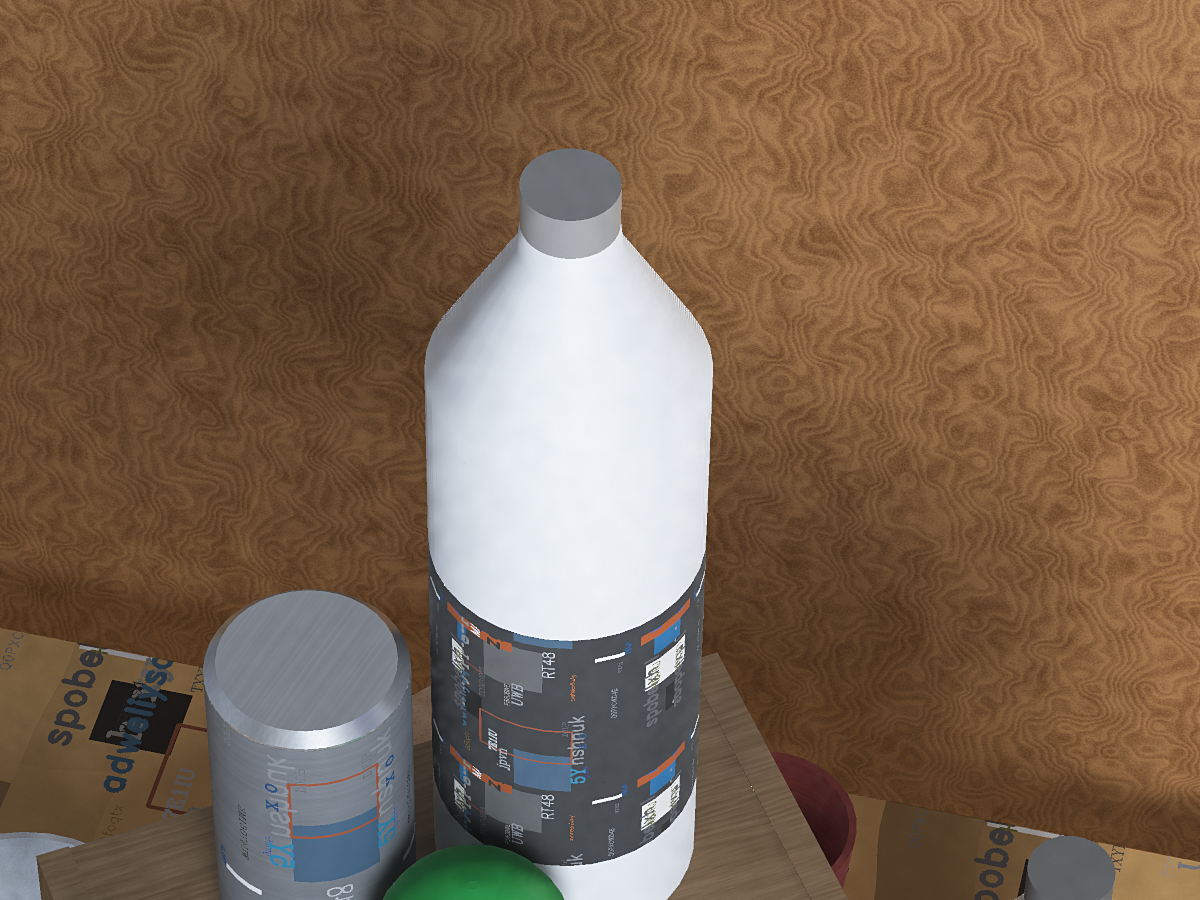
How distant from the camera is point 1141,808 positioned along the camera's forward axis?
2.20 metres

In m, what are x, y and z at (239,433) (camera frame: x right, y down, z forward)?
(-0.153, -0.007, 2.157)

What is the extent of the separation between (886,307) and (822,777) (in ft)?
0.62

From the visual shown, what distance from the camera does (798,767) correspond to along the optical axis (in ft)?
6.63

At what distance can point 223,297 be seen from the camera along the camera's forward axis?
2096mm

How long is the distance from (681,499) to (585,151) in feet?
0.39

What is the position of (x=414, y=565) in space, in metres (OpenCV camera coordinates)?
(-0.080, 0.050, 2.194)

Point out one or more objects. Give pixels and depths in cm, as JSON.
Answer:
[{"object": "bottle", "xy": [568, 547], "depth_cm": 153.9}]

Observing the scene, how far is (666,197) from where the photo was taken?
1991mm

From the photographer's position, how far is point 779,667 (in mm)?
2186

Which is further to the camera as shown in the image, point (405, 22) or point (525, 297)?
point (405, 22)

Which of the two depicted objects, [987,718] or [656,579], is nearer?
[656,579]

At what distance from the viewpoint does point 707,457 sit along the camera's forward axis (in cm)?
156.1

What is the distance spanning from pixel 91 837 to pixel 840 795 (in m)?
0.33

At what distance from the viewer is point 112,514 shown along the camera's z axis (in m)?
2.22

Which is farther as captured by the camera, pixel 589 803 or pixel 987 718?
pixel 987 718

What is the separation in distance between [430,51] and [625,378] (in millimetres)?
479

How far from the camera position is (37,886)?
2.08 metres
